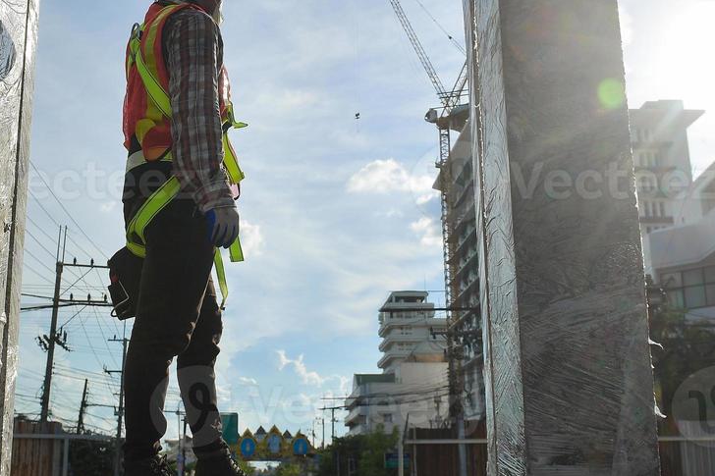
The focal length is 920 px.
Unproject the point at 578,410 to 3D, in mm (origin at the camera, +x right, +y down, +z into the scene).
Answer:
(980, 772, 4284)

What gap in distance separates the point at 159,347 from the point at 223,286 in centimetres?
81

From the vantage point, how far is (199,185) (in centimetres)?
400

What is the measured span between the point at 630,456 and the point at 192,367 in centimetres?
211

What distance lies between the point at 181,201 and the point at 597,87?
6.88 ft

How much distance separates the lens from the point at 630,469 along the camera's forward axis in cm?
421

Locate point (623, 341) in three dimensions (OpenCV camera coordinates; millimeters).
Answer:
(1187, 463, 4333)

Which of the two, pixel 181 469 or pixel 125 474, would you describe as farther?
pixel 181 469

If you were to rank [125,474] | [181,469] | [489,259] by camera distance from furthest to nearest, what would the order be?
[181,469]
[489,259]
[125,474]

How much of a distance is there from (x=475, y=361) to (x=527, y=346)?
7113cm

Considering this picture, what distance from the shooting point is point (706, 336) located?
3863 centimetres

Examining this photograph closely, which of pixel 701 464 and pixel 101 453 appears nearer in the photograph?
pixel 701 464

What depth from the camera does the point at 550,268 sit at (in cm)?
441

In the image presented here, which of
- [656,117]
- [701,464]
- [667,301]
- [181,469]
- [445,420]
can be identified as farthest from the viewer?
[656,117]

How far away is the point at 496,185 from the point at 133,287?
1.96 m

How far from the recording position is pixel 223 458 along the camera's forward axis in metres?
4.68

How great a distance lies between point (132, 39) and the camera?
4.50 metres

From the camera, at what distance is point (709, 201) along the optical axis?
210 ft

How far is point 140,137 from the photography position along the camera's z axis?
4.29m

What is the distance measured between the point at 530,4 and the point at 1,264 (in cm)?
296

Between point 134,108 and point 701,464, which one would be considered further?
point 701,464

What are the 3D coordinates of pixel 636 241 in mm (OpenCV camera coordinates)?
(1326, 15, 4592)

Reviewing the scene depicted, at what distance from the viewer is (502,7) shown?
4685mm
